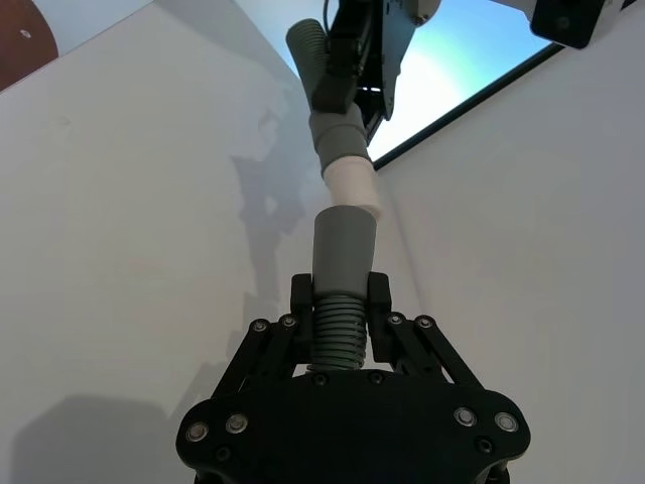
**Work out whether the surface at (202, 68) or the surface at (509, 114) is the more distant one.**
The surface at (509, 114)

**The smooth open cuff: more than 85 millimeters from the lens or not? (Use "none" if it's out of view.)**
Yes

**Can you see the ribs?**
Yes

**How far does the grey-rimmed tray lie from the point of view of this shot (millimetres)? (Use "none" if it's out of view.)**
none

